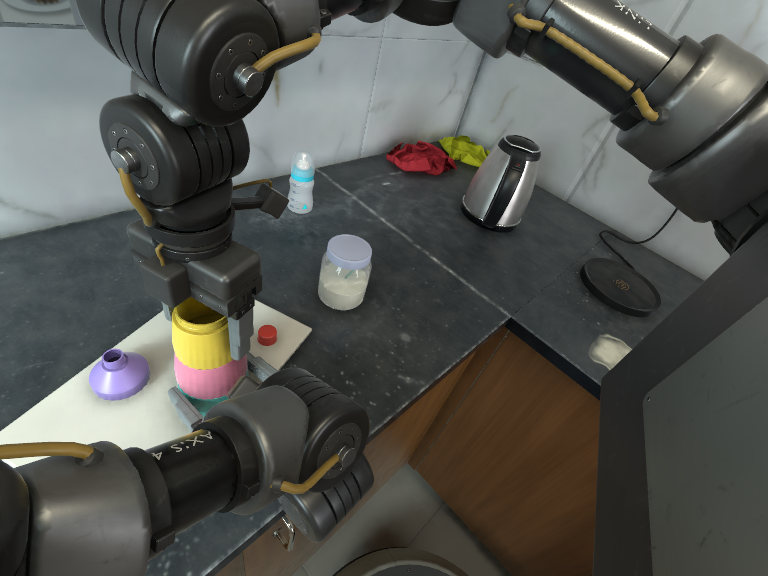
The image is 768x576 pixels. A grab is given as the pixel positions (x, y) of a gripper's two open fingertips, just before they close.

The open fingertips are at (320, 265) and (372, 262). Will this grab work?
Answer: Yes

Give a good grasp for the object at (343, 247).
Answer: [[320, 256], [374, 268]]

